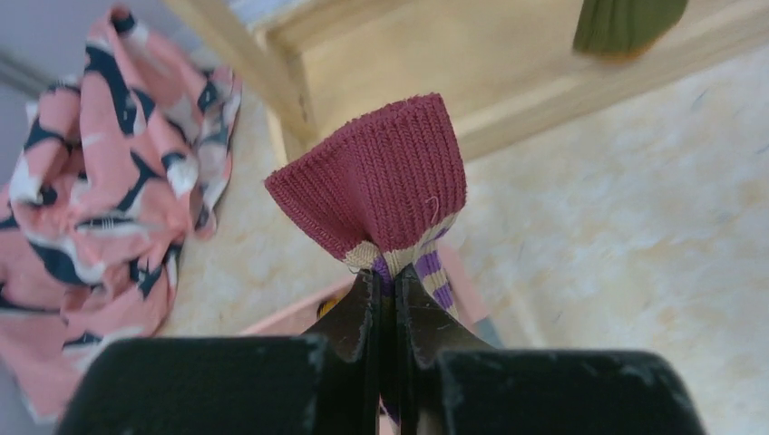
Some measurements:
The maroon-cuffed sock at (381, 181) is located 4.4 centimeters from the end effector's fingertips.
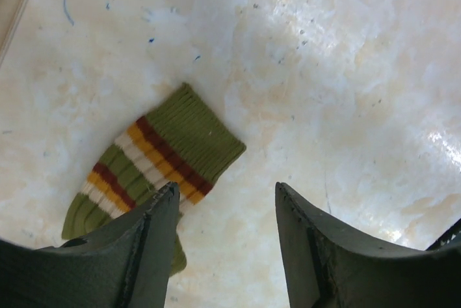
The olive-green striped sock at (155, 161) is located 7.6 centimeters from the end effector's fingertips.
